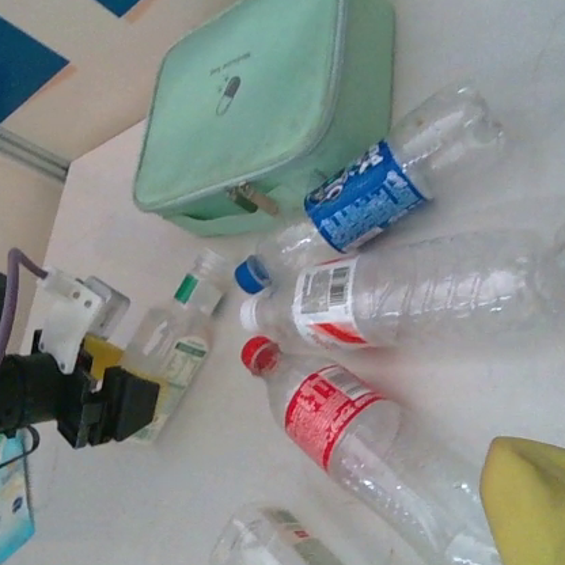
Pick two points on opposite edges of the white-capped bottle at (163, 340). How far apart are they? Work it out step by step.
Real span ~ 7.0 cm
Endpoints: (140, 326), (201, 362)
Span in the image = sqrt((201 - 140)**2 + (362 - 326)**2) = 71 px
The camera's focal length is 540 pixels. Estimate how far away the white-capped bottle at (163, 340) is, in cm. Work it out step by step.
Distance = focal length * real span / span in the image = 540 * 7.0 / 71 = 53.2 cm
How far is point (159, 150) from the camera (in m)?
0.556
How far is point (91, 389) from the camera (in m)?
0.423
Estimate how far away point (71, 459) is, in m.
0.643
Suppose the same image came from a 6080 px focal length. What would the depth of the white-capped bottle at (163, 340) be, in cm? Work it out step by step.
Distance = focal length * real span / span in the image = 6080 * 7.0 / 71 = 599.4 cm
